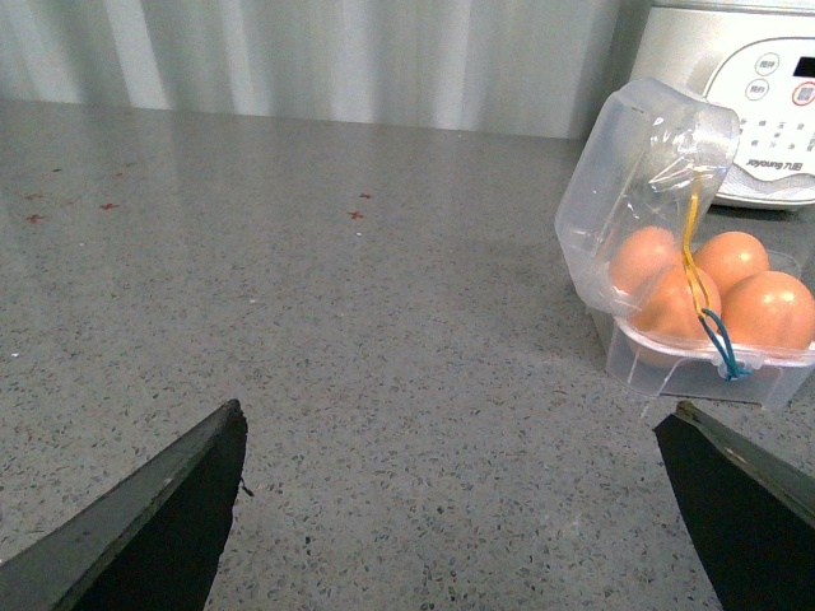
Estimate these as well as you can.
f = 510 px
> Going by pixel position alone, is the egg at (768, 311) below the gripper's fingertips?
No.
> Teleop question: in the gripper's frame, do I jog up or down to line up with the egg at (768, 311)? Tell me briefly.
Move down.
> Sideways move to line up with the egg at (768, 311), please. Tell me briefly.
My estimate is 6.3 inches to the right.
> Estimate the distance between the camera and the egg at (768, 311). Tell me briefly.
About 9.3 inches from the camera.
